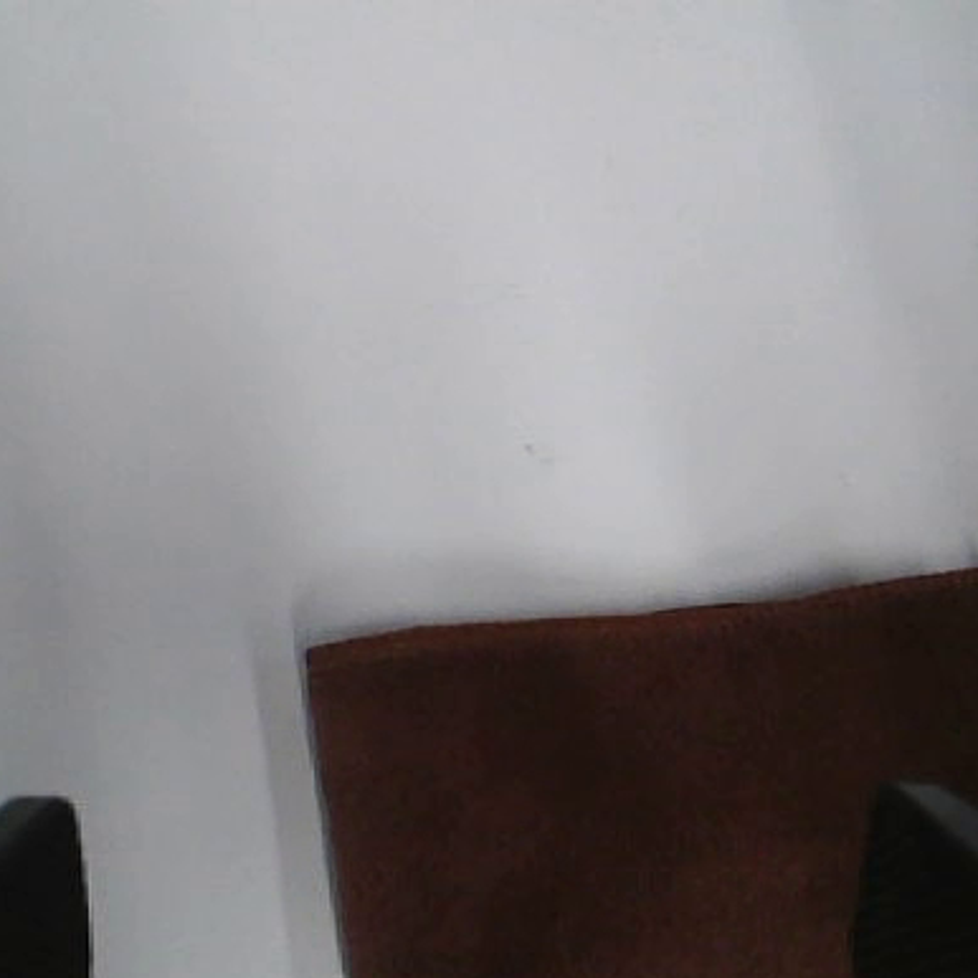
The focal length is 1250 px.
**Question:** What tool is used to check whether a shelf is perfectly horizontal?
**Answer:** A spirit level

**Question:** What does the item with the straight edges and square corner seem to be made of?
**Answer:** Fabric, perhaps felt or suede

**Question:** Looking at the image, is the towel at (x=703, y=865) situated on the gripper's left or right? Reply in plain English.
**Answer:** With respect to the fingers, the towel at (x=703, y=865) is located on the right.

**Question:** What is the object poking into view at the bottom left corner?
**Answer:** It looks like one of the gripper's fingers.

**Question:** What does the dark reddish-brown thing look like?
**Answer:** It looks like a piece of cloth, possibly a folded towel.

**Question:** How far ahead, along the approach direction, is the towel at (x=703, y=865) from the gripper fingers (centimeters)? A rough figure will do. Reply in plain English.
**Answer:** The gripper's remaining advance to be level with the towel at (x=703, y=865) is 11 cm.

